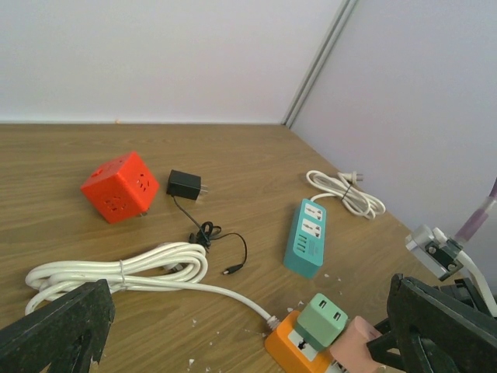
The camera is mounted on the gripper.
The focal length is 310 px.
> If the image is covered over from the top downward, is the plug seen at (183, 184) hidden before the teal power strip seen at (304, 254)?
yes
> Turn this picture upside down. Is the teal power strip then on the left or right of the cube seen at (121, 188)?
left
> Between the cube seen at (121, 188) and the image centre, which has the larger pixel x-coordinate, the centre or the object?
the centre
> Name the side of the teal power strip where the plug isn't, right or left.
right
